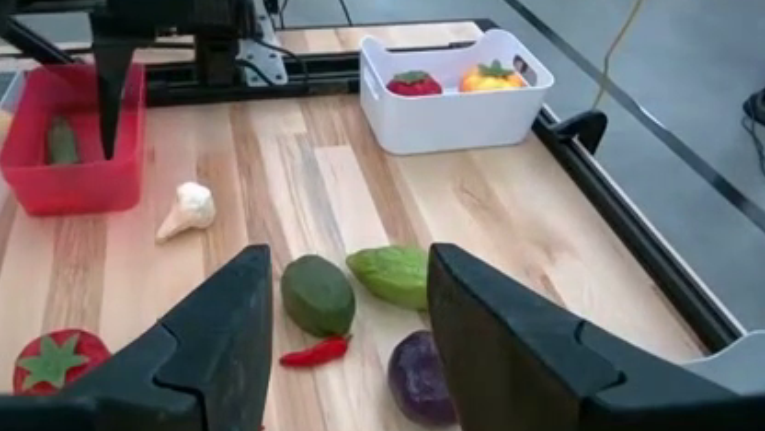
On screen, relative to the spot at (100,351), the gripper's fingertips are higher.
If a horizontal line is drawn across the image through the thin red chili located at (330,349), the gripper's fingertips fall above it.
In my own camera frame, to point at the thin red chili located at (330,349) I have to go down.
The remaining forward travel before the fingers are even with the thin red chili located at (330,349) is 0.291 m.
